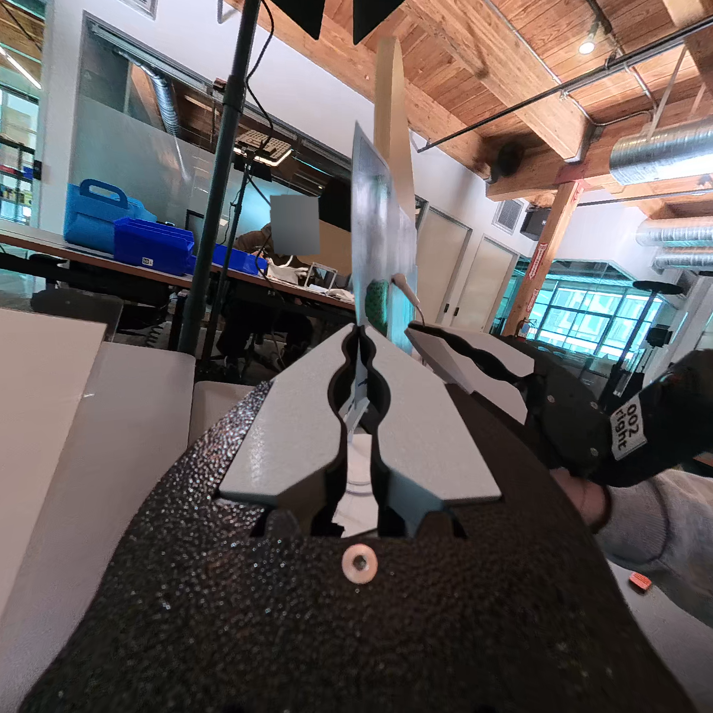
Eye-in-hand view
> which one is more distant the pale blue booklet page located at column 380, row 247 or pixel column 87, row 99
pixel column 87, row 99
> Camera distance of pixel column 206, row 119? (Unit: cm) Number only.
325.7
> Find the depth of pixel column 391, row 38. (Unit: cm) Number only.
16.6
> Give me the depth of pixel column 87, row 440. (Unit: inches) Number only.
9.4
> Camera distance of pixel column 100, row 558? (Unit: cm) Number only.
15.8
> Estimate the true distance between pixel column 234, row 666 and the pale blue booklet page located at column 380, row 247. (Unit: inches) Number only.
6.5
